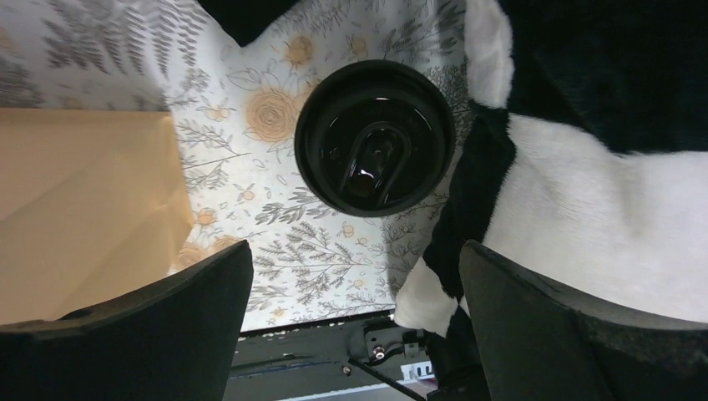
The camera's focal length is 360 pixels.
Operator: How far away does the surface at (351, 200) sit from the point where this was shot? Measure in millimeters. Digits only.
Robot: 199
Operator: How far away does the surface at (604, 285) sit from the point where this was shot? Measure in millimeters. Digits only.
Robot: 181
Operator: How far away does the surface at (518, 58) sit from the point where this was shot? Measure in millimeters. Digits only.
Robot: 172
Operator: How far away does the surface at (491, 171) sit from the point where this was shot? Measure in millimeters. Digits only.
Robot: 217
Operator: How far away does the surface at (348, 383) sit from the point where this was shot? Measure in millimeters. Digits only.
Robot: 461
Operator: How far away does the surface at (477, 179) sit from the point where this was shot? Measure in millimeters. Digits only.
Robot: 229
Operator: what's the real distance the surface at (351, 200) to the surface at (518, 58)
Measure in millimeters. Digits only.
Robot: 109
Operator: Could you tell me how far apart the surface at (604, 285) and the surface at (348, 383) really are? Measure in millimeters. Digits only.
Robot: 364
